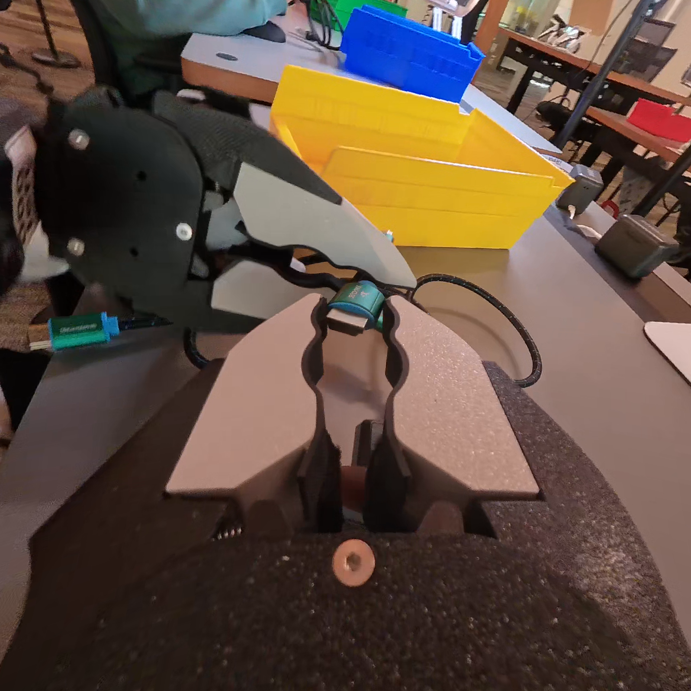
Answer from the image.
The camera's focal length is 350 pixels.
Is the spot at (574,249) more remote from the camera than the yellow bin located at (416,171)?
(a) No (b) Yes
(b)
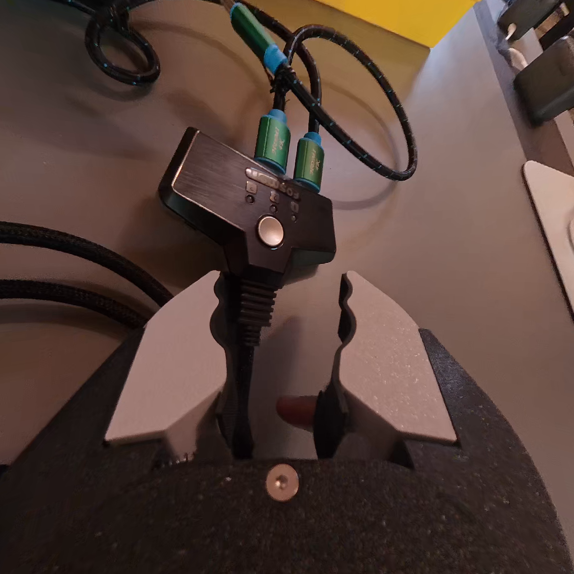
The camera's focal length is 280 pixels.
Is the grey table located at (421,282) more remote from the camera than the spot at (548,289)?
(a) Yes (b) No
(b)
